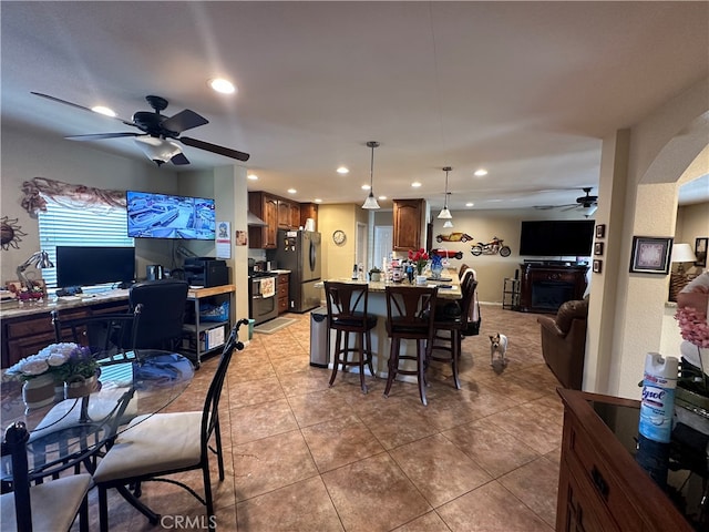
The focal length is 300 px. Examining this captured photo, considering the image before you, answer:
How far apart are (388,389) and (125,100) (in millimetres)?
3133

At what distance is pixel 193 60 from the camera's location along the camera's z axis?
62.3 inches

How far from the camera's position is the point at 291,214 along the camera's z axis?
655 cm

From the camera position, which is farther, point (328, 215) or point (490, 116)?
point (328, 215)

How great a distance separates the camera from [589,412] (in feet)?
3.63

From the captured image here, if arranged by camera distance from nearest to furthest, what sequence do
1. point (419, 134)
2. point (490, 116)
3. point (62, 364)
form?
point (62, 364), point (490, 116), point (419, 134)

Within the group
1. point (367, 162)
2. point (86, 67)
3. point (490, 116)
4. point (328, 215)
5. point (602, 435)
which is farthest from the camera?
point (328, 215)

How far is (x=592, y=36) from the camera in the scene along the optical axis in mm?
1349

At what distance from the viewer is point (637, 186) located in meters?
2.35

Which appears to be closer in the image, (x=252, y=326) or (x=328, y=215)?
(x=252, y=326)

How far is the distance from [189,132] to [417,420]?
323 cm

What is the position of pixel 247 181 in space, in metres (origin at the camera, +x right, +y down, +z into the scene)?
(-1.61, -1.28, 4.49)

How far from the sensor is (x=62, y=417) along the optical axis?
1374 millimetres

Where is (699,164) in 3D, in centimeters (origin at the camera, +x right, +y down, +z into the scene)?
(318, -93, 275)

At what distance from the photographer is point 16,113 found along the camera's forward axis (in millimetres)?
2354

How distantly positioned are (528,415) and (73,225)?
4.82 m

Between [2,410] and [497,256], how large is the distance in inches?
318

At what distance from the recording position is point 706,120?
180 cm

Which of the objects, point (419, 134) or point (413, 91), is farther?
point (419, 134)

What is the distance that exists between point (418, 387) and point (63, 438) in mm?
2642

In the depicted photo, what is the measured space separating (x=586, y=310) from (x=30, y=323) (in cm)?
495

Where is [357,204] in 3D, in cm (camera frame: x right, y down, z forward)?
(7, -146, 707)

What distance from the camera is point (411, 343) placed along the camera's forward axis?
3.31 metres
